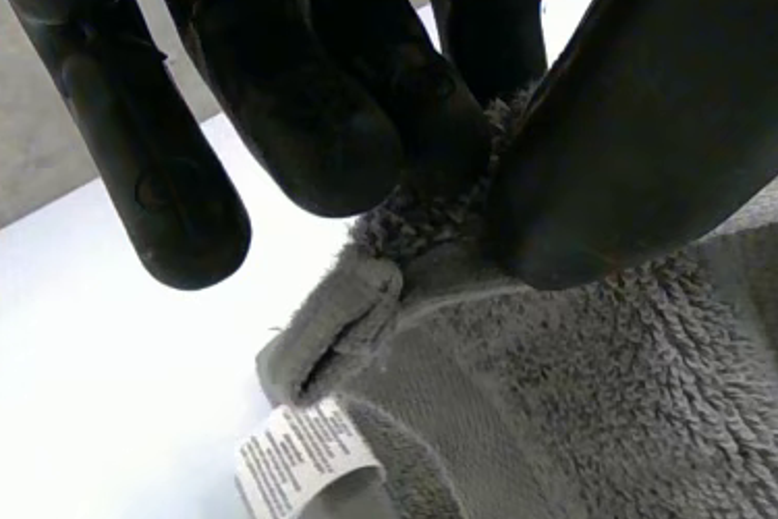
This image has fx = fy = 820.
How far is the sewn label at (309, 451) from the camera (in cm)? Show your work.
True span ≈ 4.3 cm
Opposite edges: (243, 502), (351, 420)
Apparent span = √((351 - 243)² + (502 - 420)²) = 136 px
Depth = focal length × true span / apparent span = 820 × 4.3 / 136 = 25.9 cm
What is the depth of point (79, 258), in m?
0.485
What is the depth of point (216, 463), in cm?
28.5
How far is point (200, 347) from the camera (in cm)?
35.3
